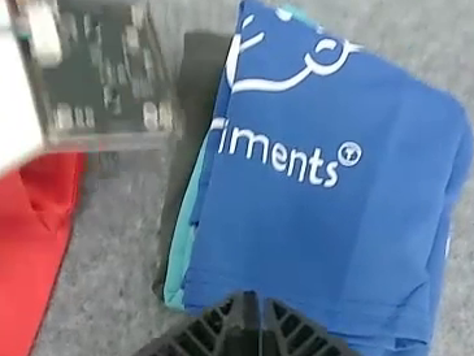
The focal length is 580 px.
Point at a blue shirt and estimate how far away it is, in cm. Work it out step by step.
Pixel: (326, 202)
Opposite edges: (200, 148), (450, 218)
Apparent span = √((450 − 200)² + (218 − 148)²) = 260 px
Physical span ≈ 14.0 cm
Distance = focal length × physical span ÷ apparent span = 580 × 14.0 ÷ 260 = 31.2 cm
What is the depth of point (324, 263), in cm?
29.7
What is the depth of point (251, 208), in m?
0.287
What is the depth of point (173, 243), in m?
0.304
